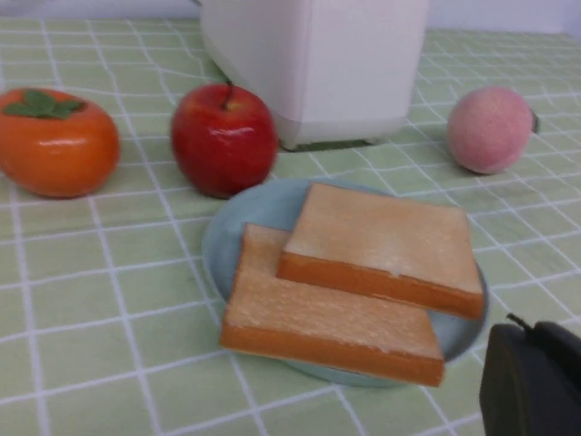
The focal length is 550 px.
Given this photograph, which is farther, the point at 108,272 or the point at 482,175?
the point at 482,175

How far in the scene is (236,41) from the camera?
18.97 inches

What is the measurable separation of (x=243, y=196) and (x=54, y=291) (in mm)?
131

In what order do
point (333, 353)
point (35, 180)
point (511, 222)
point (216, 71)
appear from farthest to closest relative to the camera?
point (216, 71), point (511, 222), point (35, 180), point (333, 353)

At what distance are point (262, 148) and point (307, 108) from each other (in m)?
0.087

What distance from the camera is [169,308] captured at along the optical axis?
0.303m

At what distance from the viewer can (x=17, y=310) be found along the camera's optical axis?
285mm

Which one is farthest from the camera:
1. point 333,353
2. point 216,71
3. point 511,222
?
point 216,71

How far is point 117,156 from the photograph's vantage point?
0.372 m

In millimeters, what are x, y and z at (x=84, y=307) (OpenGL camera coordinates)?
(-109, -48, -294)

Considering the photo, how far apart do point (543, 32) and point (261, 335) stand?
37.74 inches

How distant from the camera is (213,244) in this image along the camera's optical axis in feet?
1.091

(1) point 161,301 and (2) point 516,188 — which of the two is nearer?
(1) point 161,301

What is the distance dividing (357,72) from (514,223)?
0.179 metres

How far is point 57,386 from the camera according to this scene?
254 mm

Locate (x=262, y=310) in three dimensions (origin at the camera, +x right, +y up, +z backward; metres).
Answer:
(-0.013, -0.044, -0.260)

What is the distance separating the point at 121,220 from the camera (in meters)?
0.358

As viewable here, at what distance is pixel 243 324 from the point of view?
25.1cm

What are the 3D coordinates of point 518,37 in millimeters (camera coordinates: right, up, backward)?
(400, 316, -950)

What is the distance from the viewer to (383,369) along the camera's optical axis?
10.12 inches

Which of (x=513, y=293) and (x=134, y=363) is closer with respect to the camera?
(x=134, y=363)

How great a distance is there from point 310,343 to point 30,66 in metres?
0.419

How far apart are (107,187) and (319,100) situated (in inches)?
7.02
